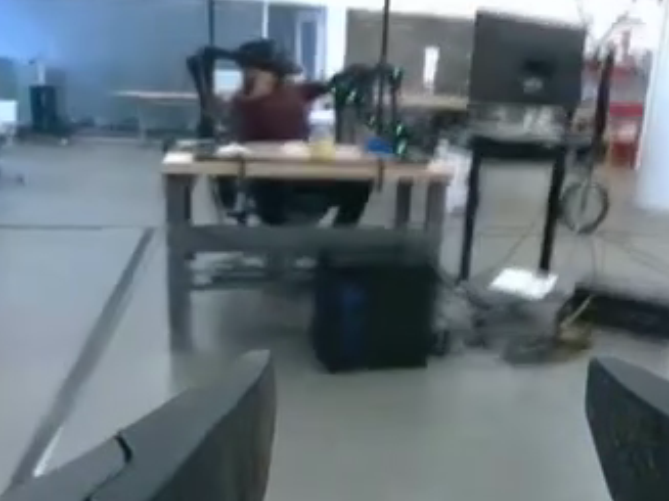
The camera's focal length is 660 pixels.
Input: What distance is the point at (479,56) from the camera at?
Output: Roughly 120.9 in.
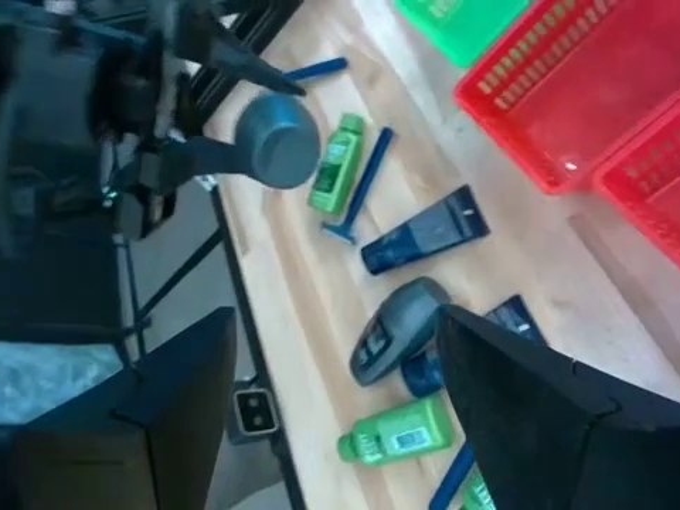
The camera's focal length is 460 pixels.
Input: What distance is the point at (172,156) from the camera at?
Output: Roughly 10.3 in.
